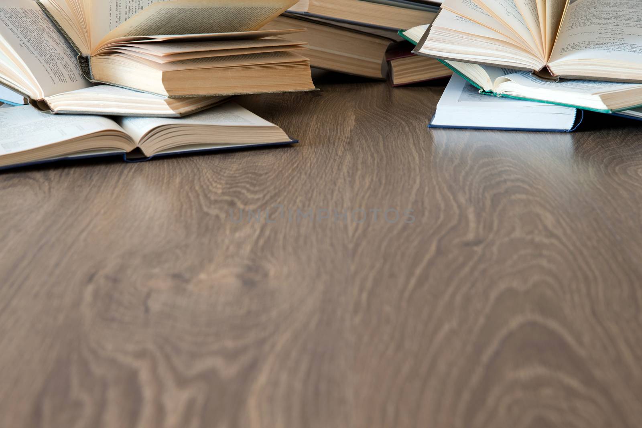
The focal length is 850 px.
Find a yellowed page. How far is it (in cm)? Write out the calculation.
Location: (208, 46)
Edges: (124, 47), (305, 42)
Size in the image = sqrt((305 - 124)**2 + (47 - 42)**2) = 181 px
Real size ~ 14.0 cm
Distance = focal length * real size / size in the image = 850 * 14.0 / 181 = 65.7 cm
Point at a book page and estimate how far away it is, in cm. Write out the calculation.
Location: (201, 118)
Edges: (121, 126), (271, 123)
Size in the image = sqrt((271 - 121)**2 + (126 - 123)**2) = 150 px
Real size ~ 11.2 cm
Distance = focal length * real size / size in the image = 850 * 11.2 / 150 = 63.5 cm
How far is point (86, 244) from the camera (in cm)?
48.0
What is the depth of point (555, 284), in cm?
43.7
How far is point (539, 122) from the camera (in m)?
0.659
